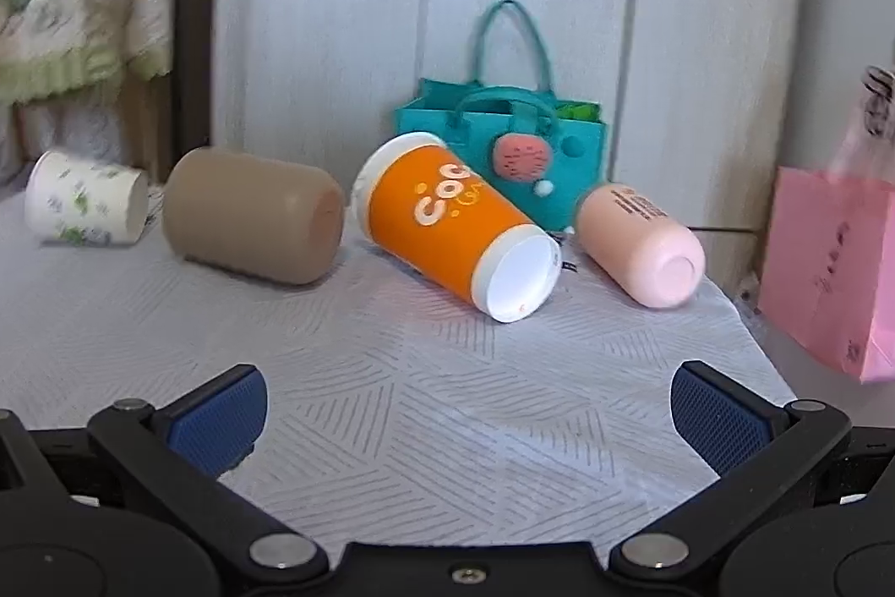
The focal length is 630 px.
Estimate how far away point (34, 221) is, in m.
0.377
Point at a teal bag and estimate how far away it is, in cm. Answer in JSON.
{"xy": [574, 169], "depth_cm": 88.5}
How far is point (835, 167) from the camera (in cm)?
86.0
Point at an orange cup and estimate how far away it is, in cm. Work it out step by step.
Position in the image: (418, 204)
Endpoints: (370, 158), (538, 306)
Apparent size = sqrt((538 - 370)^2 + (306 - 158)^2) = 224 px
Physical size: about 15.2 cm
Depth = focal length * physical size / apparent size = 630 * 15.2 / 224 = 42.8 cm
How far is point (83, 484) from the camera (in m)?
0.074
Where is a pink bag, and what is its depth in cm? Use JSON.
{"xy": [837, 284], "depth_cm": 79.6}
